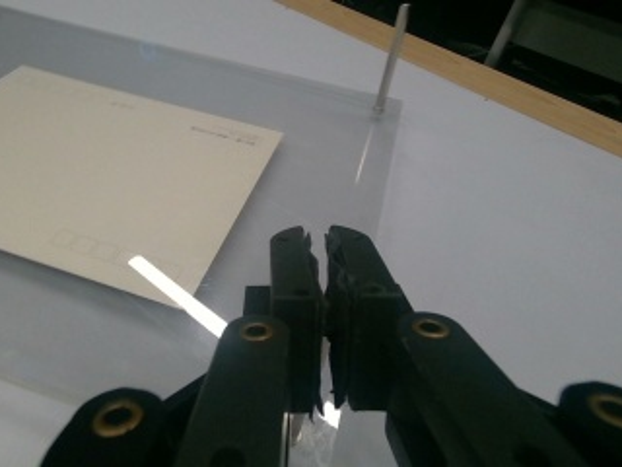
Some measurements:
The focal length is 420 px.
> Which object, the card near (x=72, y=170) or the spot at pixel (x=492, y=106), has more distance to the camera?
the spot at pixel (x=492, y=106)
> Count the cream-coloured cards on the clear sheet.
One card.
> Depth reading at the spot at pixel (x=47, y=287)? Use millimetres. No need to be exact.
175 mm
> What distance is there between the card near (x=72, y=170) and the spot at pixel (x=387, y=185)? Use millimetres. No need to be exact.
178 mm
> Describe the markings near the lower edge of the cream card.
There is a faint row of small printed boxes near its lower edge.
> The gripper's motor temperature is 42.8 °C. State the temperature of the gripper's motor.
42.8 °C.
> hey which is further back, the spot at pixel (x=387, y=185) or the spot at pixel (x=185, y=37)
the spot at pixel (x=185, y=37)
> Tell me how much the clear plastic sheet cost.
I can't tell the sheet's price from the photo.
